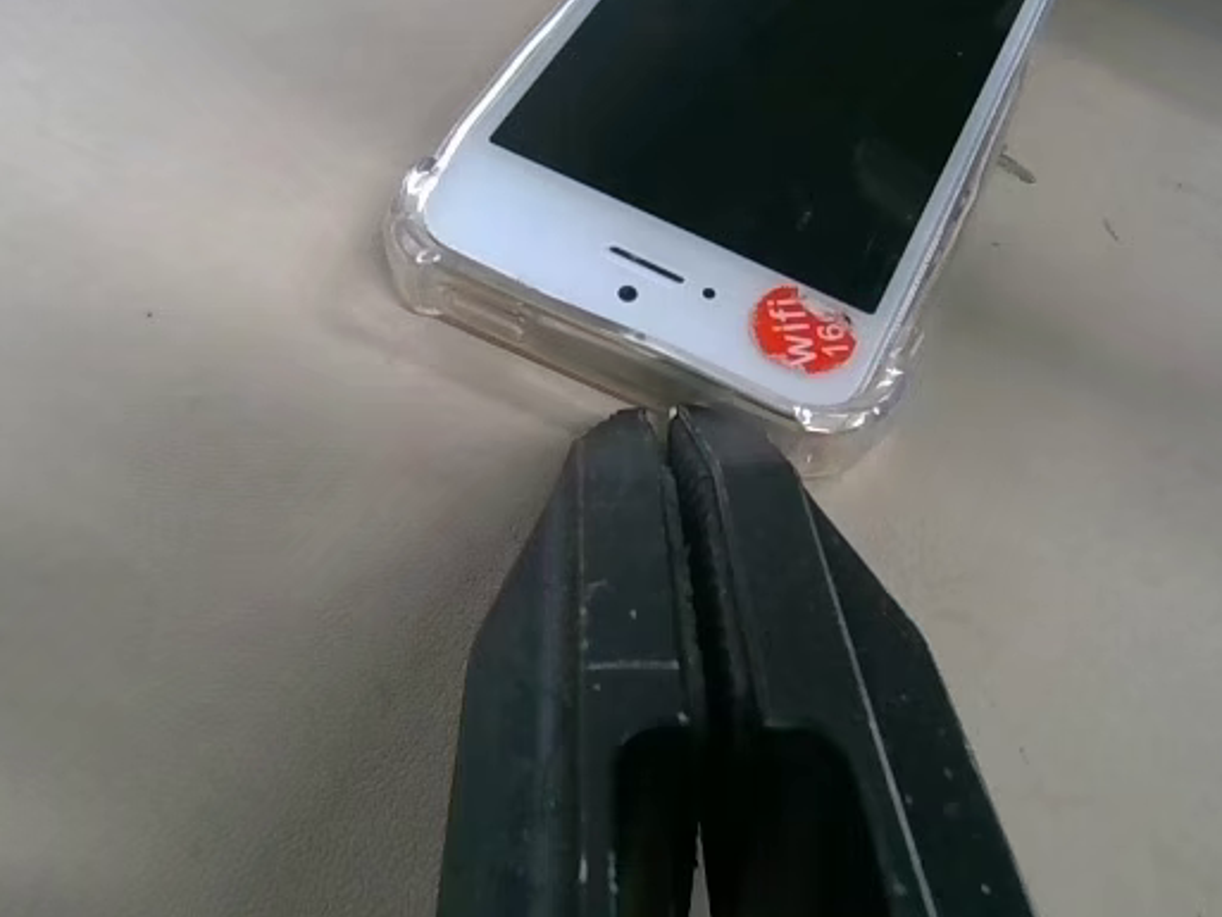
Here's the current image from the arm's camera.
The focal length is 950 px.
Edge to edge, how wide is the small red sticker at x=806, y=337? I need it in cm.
1.1 centimeters
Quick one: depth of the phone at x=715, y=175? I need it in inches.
4.4 inches
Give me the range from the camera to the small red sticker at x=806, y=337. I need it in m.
0.101 meters
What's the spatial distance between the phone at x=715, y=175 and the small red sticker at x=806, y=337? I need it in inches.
0.9 inches
